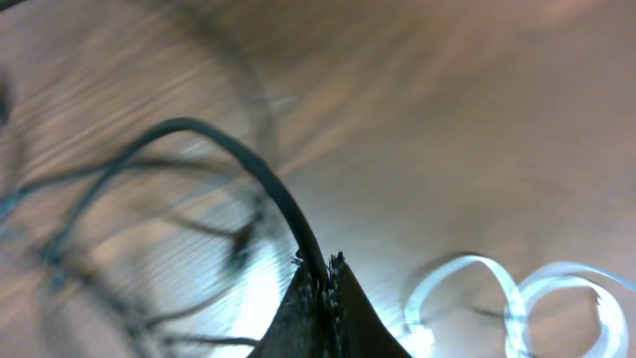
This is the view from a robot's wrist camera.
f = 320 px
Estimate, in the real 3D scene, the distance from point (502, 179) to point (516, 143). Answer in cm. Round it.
3cm.

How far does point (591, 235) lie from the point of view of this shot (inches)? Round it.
11in.

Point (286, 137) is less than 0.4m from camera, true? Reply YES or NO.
YES.

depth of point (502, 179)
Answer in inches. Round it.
10in.

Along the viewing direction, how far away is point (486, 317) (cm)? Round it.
27cm.

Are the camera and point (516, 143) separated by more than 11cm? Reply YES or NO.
YES.

